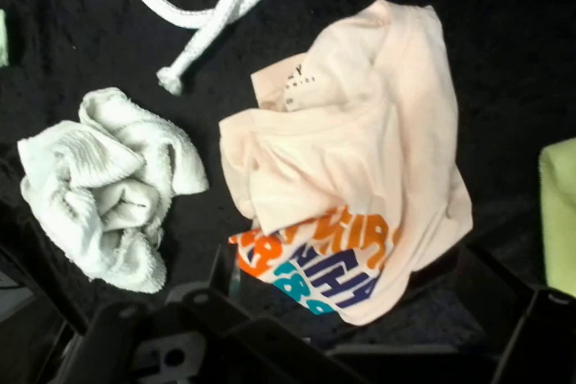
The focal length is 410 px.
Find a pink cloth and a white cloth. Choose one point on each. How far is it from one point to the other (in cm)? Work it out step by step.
Pink cloth: at (343, 143), depth ≈ 28.0 cm
White cloth: at (104, 180), depth ≈ 34.7 cm
Gap across the image ≈ 19.3 cm
Depth gap = 34.7 − 28.0 = 6.7 cm
Distance = √(gap across the image² + depth gap²) = √(19.3² + 6.7²) = 20.4 cm
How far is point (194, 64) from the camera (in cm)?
35.3
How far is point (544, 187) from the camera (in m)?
0.298
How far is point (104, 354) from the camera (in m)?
0.091
